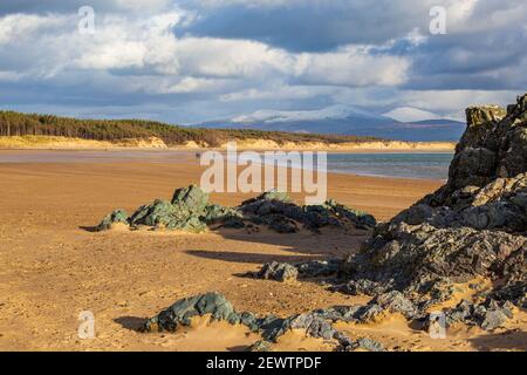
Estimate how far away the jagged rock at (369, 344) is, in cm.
576.6
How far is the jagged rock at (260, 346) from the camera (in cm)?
579.5
